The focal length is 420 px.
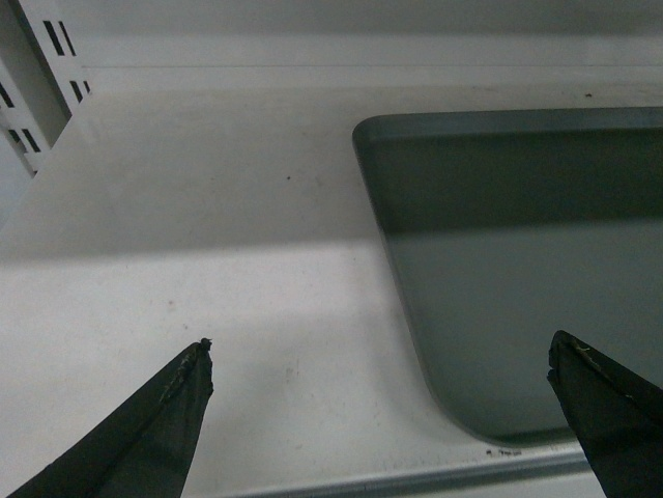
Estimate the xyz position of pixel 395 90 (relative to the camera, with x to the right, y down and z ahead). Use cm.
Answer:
(5.7, -16.4, 41.2)

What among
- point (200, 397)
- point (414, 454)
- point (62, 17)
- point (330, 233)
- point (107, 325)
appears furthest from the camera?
point (62, 17)

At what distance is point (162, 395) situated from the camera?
0.257ft

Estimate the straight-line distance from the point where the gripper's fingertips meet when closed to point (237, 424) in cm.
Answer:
11.2

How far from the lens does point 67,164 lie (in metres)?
0.32

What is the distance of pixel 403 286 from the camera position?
0.759ft

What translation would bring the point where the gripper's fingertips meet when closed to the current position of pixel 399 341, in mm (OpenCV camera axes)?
(23, 21, 116)

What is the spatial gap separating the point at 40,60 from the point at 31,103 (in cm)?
4.1

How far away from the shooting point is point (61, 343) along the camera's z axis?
0.693 feet

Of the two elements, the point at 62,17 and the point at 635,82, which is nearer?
the point at 62,17

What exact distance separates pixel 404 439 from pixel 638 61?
471 millimetres

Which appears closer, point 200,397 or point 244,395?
point 200,397

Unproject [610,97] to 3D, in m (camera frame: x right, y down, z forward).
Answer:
(0.286, -0.168, 0.433)

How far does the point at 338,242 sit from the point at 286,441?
0.13 m

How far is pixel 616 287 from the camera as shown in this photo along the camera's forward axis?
24.6cm

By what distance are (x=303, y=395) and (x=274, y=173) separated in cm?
18.1

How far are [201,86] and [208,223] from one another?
0.18 meters

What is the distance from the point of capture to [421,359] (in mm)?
204

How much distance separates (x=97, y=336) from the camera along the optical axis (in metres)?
0.21

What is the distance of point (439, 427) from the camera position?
185 mm

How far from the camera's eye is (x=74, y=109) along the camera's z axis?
15.60 inches

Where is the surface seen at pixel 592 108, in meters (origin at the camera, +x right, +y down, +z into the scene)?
(0.249, -0.145, 0.403)

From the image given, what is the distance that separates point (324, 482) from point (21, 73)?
1.439 feet

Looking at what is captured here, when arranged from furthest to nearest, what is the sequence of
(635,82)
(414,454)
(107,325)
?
(635,82) → (107,325) → (414,454)

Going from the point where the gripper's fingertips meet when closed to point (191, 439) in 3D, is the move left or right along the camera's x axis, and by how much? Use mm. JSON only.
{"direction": "left", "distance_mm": 40}

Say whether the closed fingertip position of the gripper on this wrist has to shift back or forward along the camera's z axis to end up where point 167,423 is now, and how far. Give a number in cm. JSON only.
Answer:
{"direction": "back", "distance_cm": 2.1}

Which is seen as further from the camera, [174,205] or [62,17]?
[62,17]
